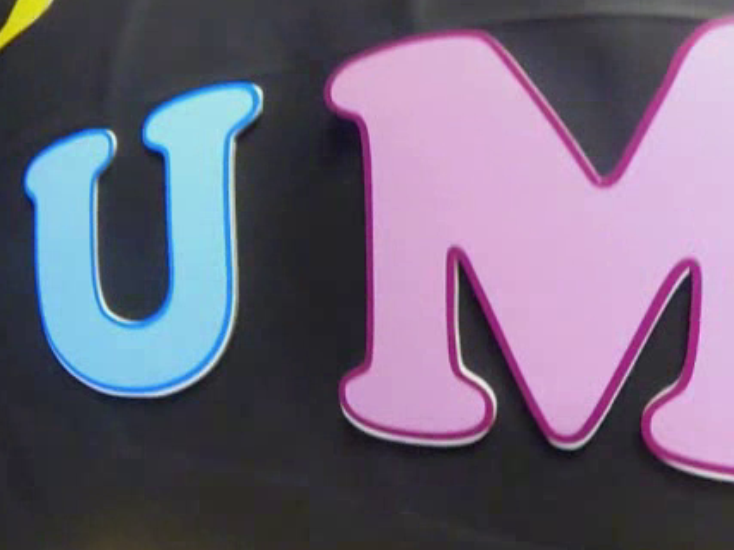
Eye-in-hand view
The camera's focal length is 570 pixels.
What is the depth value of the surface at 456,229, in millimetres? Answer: 358 mm
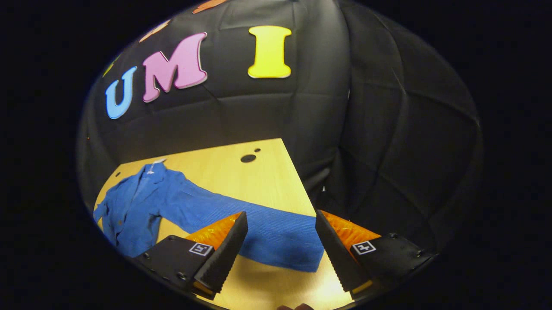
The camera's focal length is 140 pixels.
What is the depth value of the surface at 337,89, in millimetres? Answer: 502 mm
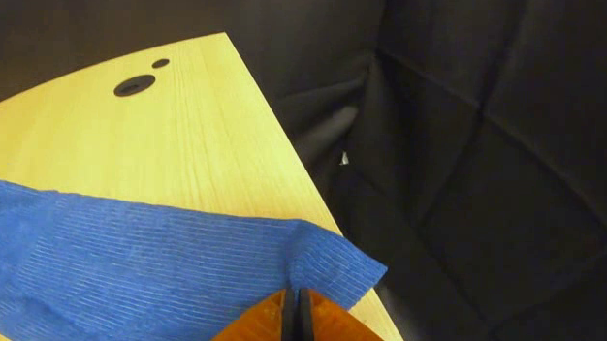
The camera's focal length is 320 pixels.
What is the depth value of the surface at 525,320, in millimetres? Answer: 398 mm
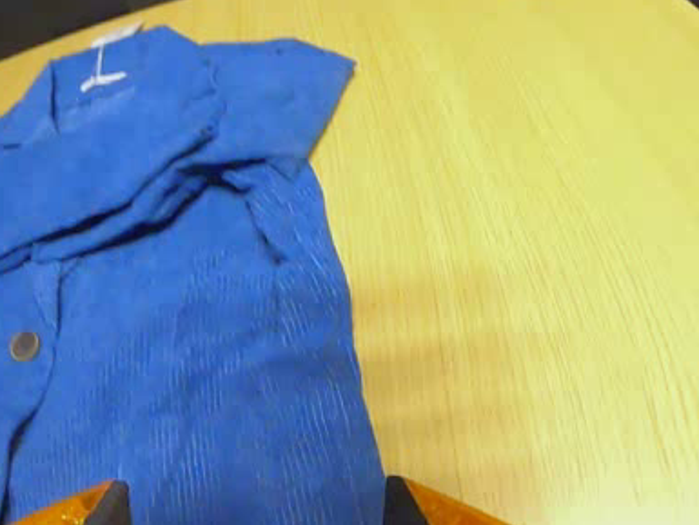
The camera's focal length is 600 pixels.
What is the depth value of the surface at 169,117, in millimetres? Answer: 434 mm
